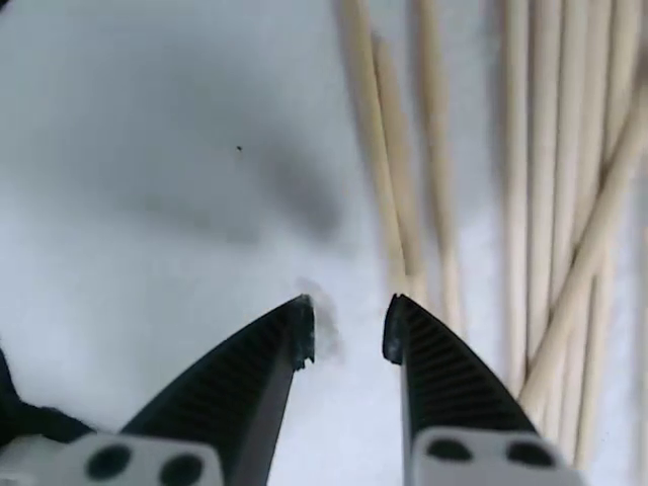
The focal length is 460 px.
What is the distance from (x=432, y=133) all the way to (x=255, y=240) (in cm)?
7.3

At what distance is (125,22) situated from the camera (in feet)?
0.451

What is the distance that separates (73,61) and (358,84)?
0.089 m

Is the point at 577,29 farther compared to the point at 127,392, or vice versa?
the point at 127,392

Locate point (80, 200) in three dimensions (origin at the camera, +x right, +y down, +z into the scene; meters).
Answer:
(-0.088, -0.015, 0.159)

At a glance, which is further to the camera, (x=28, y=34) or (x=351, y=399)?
(x=351, y=399)

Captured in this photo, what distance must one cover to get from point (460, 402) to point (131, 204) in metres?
0.125

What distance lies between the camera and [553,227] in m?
0.165

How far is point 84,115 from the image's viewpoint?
148 millimetres

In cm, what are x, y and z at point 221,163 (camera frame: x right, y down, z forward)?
(-3.8, -2.7, 15.4)

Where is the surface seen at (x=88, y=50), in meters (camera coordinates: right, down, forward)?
(-0.075, -0.059, 0.140)

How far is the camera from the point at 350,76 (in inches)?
5.74

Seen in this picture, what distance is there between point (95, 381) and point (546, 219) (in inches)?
7.51

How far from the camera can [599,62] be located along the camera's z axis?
143mm

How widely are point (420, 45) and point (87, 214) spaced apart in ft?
0.413

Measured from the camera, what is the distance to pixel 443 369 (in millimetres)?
103

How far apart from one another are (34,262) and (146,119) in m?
0.074

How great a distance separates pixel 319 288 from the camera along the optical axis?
175 millimetres

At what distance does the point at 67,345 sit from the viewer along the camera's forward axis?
7.34 inches

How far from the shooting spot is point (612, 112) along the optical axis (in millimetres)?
149
